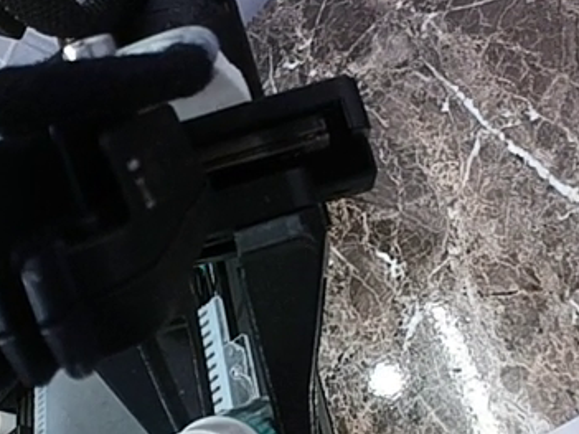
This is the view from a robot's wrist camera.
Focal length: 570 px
Query: Depth to the spot at pixel 210,113, please.
(A) 0.13m
(B) 0.06m
Result: (A) 0.13m
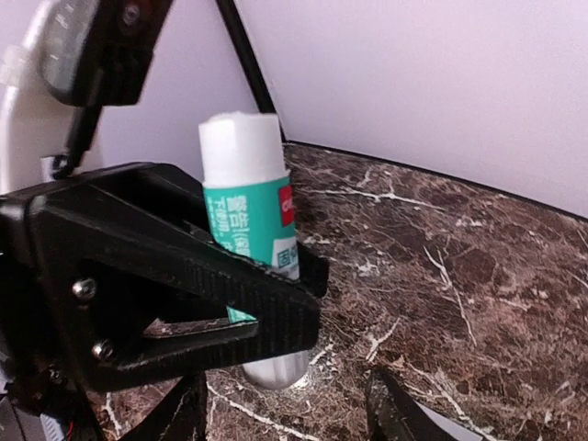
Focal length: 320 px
Query: Depth to the spot at pixel 125,148, please.
(A) 0.56m
(B) 0.98m
(C) 0.32m
Result: (A) 0.56m
